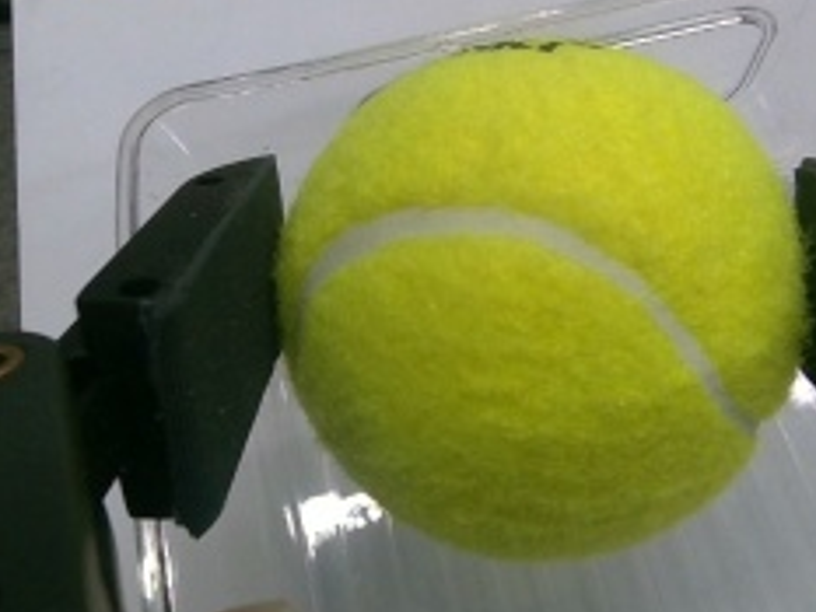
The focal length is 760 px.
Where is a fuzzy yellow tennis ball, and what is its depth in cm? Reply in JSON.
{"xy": [541, 292], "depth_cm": 6.5}
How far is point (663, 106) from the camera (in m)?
0.074
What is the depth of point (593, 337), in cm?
6.6
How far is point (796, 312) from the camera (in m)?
0.080
